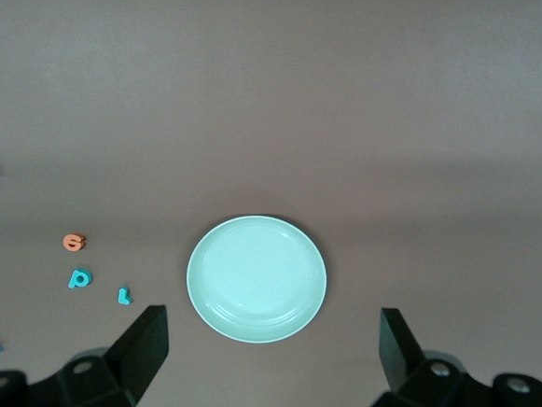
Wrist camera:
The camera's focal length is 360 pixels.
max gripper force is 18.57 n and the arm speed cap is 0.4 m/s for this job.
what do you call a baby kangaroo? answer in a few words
a joey
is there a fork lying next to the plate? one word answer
no
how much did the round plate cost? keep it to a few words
can't tell from the photo
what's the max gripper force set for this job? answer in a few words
18.57 n
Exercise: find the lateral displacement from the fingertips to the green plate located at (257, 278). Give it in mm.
For the green plate located at (257, 278): 50 millimeters left.
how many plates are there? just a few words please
just one plate
